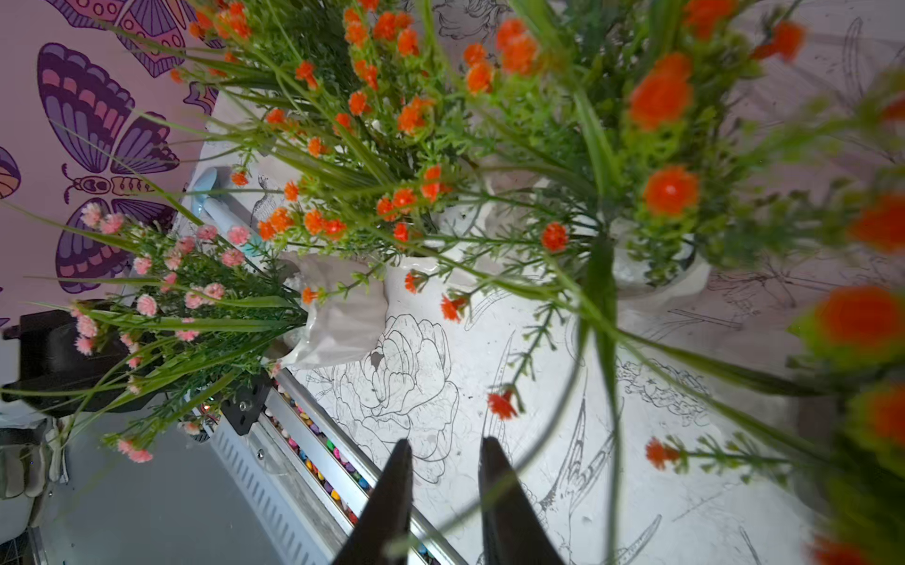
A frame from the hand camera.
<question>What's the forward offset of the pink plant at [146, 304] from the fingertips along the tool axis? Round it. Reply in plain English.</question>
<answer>3in from the fingertips.</answer>
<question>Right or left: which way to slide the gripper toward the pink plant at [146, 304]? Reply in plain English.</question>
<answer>Should be left.</answer>
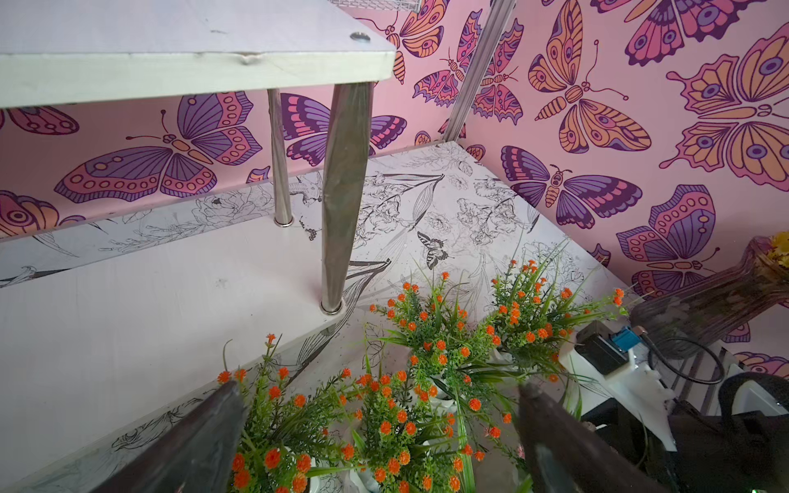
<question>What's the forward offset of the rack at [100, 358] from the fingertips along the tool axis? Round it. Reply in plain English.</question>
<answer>5in from the fingertips.</answer>
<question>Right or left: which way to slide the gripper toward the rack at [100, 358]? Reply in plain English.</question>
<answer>Should be left.</answer>
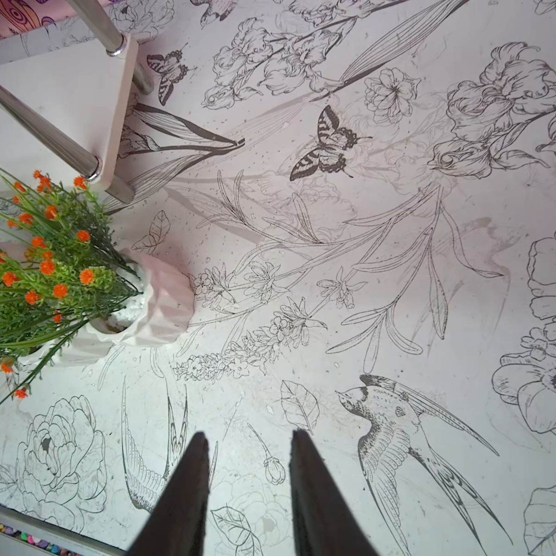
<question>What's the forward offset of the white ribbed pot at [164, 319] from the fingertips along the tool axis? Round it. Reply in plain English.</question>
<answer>8in from the fingertips.</answer>
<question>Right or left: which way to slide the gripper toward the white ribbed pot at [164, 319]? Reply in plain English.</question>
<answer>Should be left.</answer>
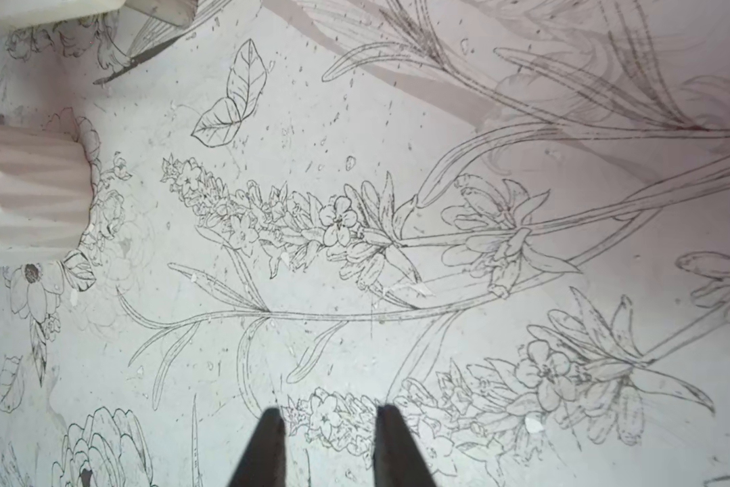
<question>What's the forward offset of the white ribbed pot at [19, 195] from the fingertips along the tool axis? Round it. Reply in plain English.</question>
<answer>8in from the fingertips.</answer>
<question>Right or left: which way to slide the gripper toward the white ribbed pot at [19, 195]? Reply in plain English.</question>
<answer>Should be left.</answer>
